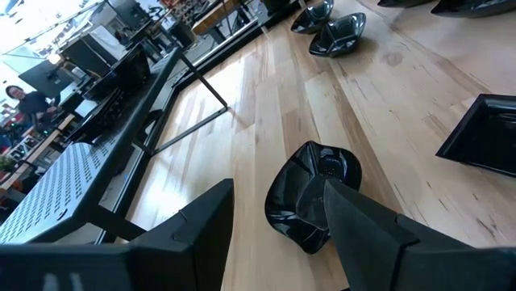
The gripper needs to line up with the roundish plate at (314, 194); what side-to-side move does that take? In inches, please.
right 1.4
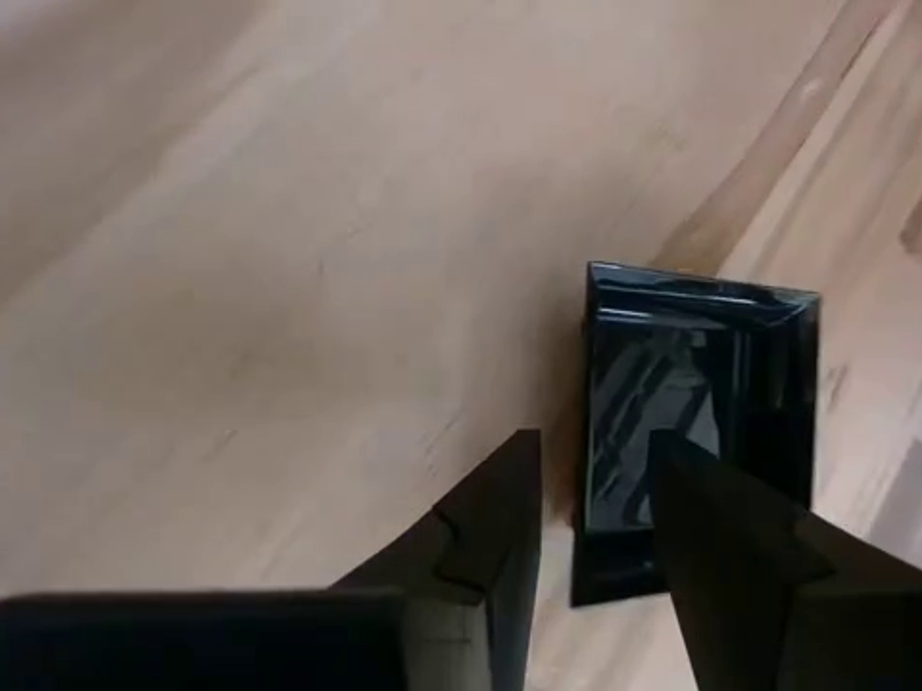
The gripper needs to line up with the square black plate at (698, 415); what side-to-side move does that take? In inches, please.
right 0.9
